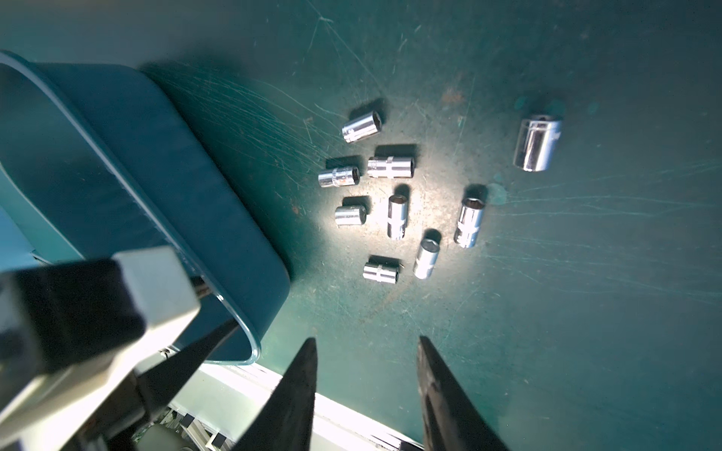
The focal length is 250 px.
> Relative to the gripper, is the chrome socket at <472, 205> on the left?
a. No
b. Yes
a
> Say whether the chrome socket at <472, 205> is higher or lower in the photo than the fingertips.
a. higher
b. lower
a
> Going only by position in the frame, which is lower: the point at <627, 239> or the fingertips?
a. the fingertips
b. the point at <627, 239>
a
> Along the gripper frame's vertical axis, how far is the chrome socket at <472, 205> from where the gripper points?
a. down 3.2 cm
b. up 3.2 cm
b
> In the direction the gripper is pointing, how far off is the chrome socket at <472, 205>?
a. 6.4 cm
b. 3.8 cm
a
